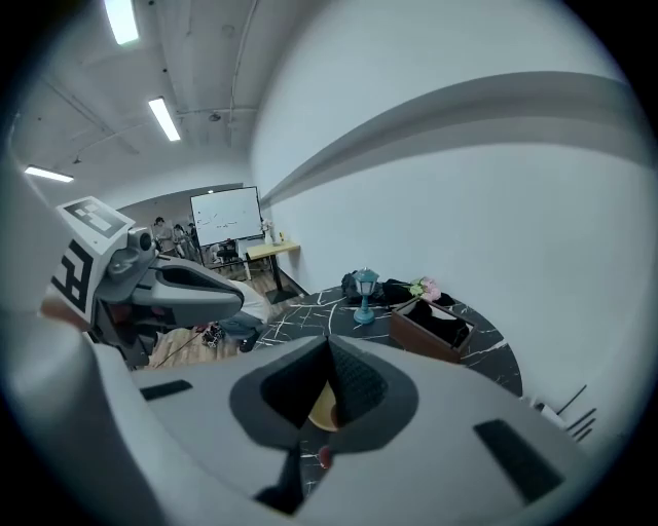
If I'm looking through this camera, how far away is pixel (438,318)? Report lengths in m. approximately 0.354 metres
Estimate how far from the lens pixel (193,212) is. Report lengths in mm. approximately 2051 millimetres
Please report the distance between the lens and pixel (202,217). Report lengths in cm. approximately 213.5 centimetres
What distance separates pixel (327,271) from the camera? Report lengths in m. approximately 1.434 metres
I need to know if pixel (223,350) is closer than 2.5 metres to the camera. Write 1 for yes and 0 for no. 1
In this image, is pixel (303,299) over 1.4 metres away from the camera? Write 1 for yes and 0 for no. 0
